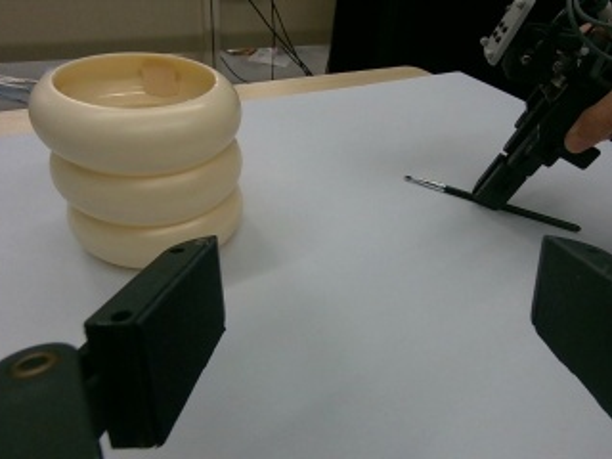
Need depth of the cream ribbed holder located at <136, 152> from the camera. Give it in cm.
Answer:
around 20.2 centimetres
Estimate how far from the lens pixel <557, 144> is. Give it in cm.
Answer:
around 26.8 centimetres
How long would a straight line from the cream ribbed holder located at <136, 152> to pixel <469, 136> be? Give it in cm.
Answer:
around 36.6 centimetres
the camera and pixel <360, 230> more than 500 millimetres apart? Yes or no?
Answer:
no
